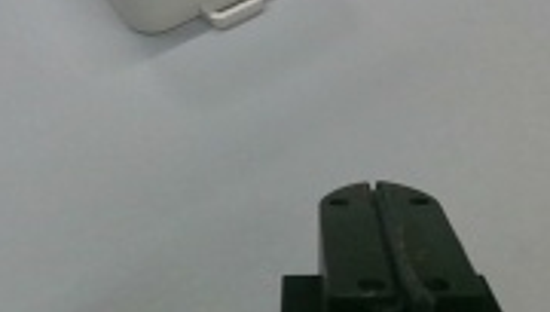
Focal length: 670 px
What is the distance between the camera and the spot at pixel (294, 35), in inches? 9.3
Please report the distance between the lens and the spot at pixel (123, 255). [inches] 7.6
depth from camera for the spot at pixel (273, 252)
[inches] 7.4
